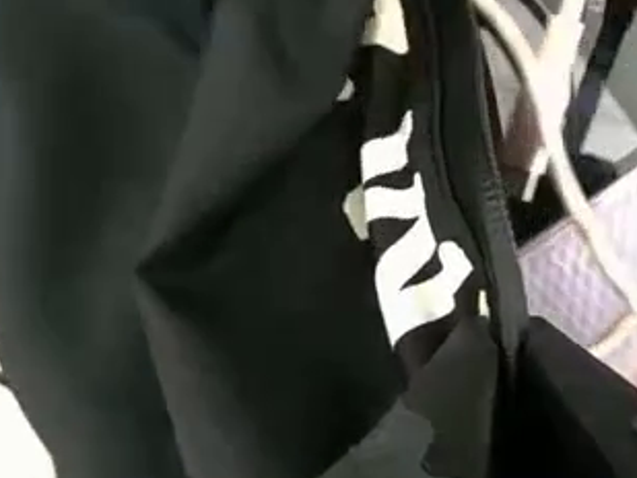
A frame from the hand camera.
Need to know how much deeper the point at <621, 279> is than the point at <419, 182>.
Measured from the camera, the point at <621, 279> sits behind the point at <419, 182> by 3.3 cm.

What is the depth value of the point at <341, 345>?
The range from the camera to the point at <341, 345> is 14.2 cm.

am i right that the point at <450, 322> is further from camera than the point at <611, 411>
yep

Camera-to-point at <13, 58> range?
The estimated depth of the point at <13, 58> from the camera is 16.5 cm.

